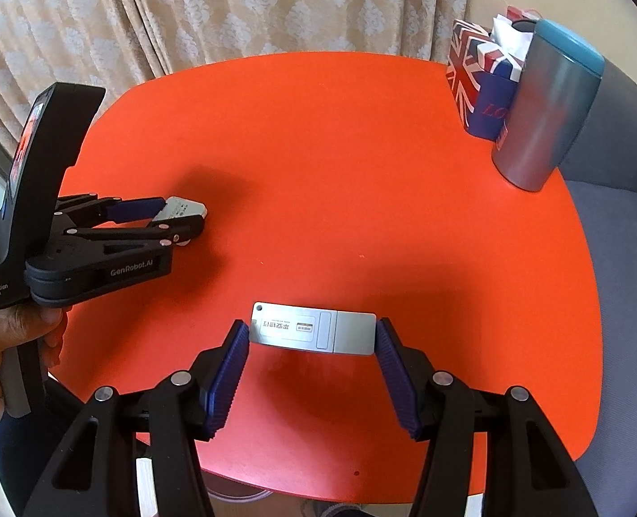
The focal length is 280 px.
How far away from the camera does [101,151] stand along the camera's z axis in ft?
0.967

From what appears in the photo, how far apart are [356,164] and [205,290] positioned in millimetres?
159

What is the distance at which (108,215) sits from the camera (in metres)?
0.166

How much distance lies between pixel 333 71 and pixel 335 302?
1.042 ft

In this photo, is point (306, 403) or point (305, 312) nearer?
point (305, 312)

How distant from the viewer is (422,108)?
0.264 meters

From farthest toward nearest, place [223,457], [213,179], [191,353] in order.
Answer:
[213,179]
[191,353]
[223,457]

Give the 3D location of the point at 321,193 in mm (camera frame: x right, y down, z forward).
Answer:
(2, -51, 213)

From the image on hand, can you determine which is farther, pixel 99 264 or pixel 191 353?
pixel 191 353

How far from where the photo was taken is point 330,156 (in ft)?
0.764

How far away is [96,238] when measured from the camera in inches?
4.54

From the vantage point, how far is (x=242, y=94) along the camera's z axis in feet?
0.997

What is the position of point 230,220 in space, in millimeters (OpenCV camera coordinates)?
(-69, -30, 208)

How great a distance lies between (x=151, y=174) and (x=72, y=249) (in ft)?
0.619

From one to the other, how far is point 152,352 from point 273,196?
0.153 m

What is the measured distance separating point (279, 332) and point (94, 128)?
1.763 ft

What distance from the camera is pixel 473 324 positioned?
0.515ft

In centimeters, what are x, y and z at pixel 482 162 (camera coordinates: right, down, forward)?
(15.9, -9.2, 22.1)

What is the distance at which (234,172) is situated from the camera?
0.234 m

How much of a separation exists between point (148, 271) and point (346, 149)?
19.1 centimetres

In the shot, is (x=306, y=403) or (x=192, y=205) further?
(x=192, y=205)

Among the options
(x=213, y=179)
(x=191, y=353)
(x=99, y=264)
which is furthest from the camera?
(x=213, y=179)

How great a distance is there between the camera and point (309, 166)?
0.229 m
